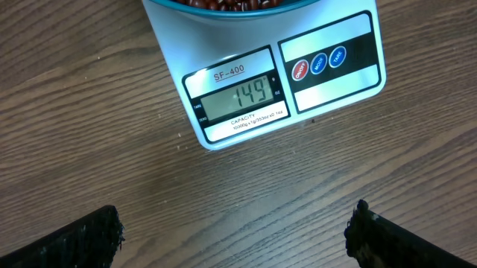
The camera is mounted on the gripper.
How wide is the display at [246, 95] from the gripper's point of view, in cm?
about 1.8 cm
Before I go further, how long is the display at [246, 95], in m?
about 0.051 m
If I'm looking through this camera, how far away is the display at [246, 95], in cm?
about 18.1 cm
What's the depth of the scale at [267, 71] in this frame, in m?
about 0.177 m
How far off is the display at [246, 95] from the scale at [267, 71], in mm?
about 23 mm
